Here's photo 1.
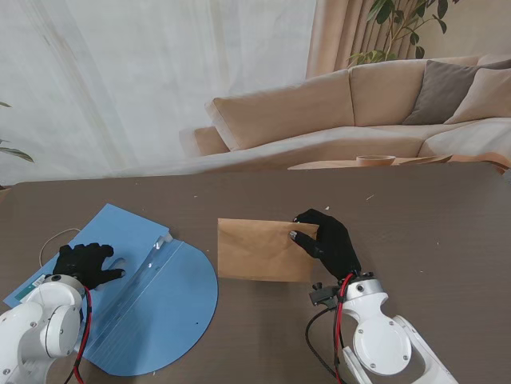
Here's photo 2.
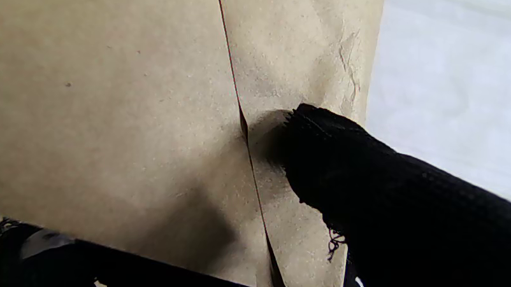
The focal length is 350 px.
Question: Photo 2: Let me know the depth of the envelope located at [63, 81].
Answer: Estimated at 2.8 in.

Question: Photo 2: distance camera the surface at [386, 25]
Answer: The camera is 25.2 in from the surface at [386, 25].

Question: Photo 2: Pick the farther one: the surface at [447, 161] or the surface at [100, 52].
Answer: The surface at [447, 161].

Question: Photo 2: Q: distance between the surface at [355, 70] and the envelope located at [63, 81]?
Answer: Roughly 3.9 in.

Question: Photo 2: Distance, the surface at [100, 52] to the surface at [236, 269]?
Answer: Approximately 2.6 in.

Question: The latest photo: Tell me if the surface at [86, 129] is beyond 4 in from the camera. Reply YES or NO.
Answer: NO

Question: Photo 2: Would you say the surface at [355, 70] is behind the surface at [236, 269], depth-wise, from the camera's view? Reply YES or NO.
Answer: YES

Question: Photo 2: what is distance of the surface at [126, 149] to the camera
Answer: About 3.1 in.

